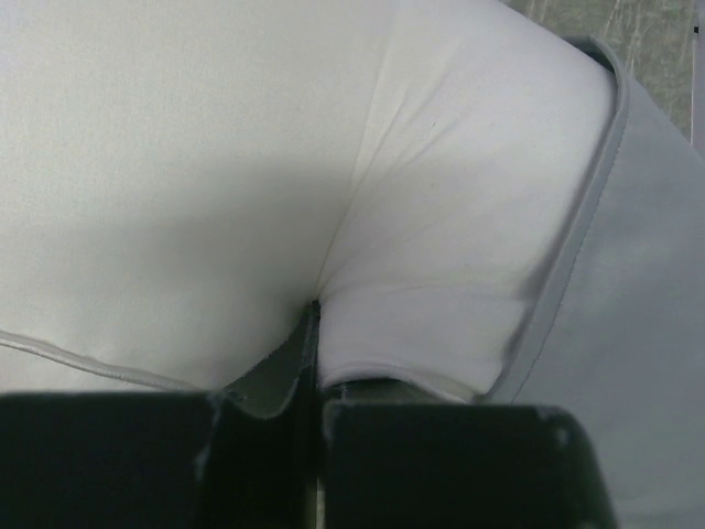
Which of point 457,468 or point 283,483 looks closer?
point 457,468

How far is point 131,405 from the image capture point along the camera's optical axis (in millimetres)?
34

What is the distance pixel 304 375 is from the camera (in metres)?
0.09

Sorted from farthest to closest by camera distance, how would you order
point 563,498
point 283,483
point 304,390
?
point 304,390 > point 283,483 > point 563,498

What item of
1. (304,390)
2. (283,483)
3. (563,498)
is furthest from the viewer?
(304,390)

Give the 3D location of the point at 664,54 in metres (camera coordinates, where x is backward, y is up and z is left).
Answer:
(-0.539, 0.269, -0.396)

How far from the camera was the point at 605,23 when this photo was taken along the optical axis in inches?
19.15

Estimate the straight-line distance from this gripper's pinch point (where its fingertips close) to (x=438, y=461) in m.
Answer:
0.12

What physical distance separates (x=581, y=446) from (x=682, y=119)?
0.71m

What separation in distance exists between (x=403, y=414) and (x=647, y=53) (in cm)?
66.6

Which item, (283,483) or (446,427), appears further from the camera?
(283,483)

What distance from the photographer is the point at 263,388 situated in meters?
0.08

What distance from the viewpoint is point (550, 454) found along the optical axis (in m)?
0.03

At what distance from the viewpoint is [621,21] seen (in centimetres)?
49.8

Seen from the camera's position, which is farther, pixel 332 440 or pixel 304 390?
pixel 304 390

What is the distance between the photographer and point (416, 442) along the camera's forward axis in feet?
0.10

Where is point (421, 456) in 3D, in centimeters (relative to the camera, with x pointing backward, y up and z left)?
(-3.1, -1.4, -0.5)

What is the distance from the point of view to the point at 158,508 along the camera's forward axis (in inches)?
1.14

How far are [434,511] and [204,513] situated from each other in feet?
0.06

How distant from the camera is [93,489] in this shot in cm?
2.9

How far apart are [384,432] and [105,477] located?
0.79 inches

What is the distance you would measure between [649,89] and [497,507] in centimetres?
66.4

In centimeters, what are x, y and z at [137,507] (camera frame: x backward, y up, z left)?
(-2.9, -1.6, 1.4)

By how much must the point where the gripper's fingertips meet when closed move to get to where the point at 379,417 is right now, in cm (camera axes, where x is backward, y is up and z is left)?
(11.6, 0.6, -0.8)

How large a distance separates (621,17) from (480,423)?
635mm
